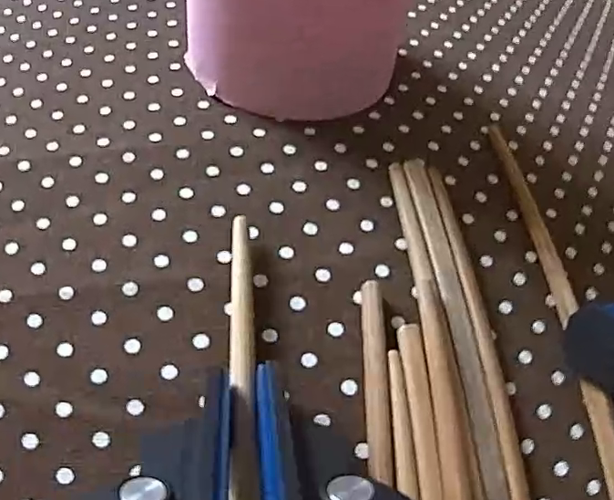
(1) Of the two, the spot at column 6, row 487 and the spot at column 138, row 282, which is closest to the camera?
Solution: the spot at column 6, row 487
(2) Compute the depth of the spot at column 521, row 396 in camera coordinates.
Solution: 138 mm
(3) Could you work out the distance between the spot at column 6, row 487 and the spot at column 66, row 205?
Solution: 84 mm
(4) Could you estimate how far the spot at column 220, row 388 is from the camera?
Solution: 107 mm
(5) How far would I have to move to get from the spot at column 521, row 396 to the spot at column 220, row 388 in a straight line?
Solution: 81 mm
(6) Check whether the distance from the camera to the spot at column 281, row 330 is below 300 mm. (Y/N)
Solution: Y
